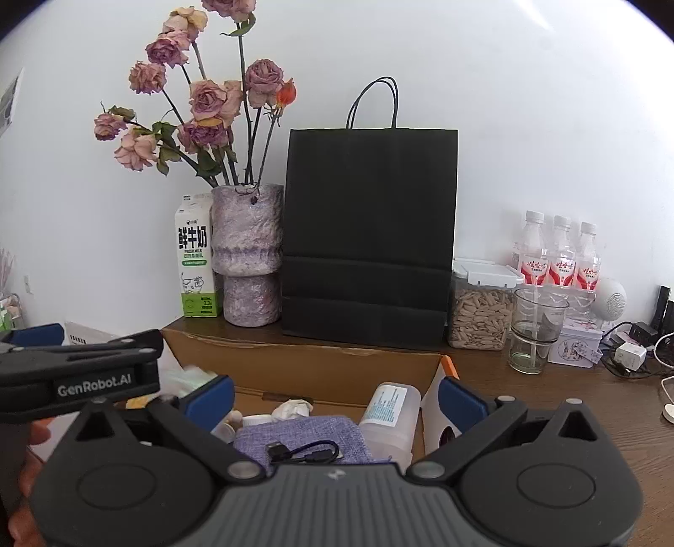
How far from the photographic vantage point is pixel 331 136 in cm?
41.9

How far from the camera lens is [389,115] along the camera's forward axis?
0.461 meters

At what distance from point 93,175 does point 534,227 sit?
1078mm

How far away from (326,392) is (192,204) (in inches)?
16.48

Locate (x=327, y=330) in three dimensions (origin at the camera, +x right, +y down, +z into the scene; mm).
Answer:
(-17, 41, 493)

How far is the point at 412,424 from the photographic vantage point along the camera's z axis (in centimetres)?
21.8

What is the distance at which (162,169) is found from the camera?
1.359 ft

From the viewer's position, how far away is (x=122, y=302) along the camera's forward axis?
739 mm

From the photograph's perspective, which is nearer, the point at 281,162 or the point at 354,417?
the point at 354,417

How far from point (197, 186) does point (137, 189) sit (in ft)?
0.656

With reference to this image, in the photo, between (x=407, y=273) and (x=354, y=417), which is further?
(x=407, y=273)

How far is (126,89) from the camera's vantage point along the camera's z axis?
0.534 metres

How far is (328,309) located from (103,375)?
1.253ft

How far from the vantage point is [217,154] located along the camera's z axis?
424mm

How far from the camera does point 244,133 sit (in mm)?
451

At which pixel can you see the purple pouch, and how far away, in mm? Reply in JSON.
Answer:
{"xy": [303, 433], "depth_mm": 215}

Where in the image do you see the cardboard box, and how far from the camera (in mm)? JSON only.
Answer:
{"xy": [337, 370], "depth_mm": 317}

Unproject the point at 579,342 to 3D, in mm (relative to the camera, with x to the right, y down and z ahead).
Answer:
(377, 61, 381)

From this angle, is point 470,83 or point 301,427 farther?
point 470,83
